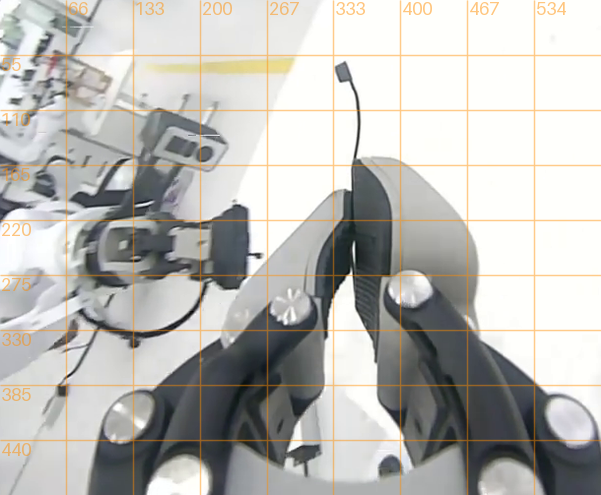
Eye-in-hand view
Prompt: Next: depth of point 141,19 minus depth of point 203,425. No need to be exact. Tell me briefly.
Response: The depth gap between point 203,425 and the farther point 141,19 is 512 cm.

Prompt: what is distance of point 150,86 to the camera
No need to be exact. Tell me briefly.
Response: The camera is separated from point 150,86 by 428 cm.

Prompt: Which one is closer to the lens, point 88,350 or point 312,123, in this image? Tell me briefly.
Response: In the comparison between point 88,350 and point 312,123, the closer to the camera is point 312,123.

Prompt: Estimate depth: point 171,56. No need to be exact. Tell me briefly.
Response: Measured from the camera, point 171,56 is 413 cm away.

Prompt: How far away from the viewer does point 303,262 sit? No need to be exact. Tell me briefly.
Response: The camera is separated from point 303,262 by 10 cm.

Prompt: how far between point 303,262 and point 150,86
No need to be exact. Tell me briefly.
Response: A string stretched from point 303,262 to point 150,86 would measure 470 cm.

